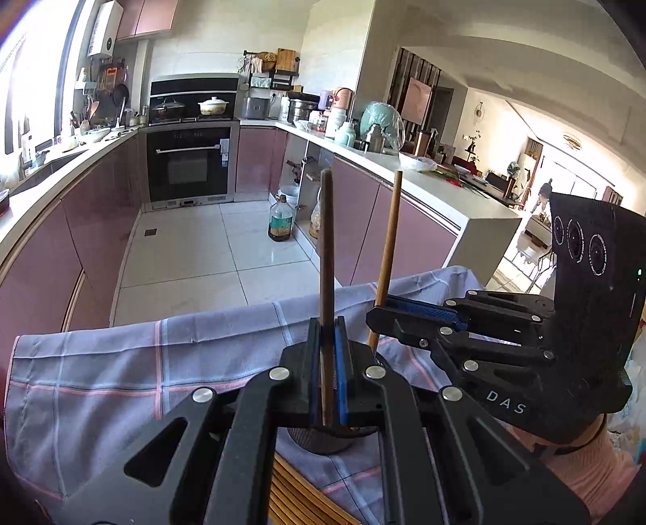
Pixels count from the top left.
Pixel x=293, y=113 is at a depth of 69.2 in.
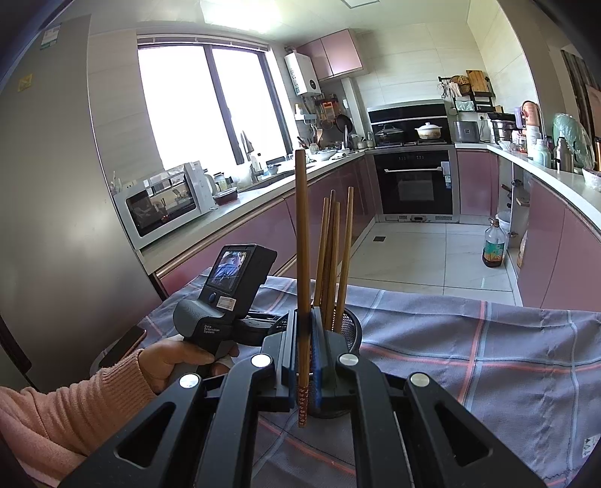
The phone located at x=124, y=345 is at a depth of 14.6 in.
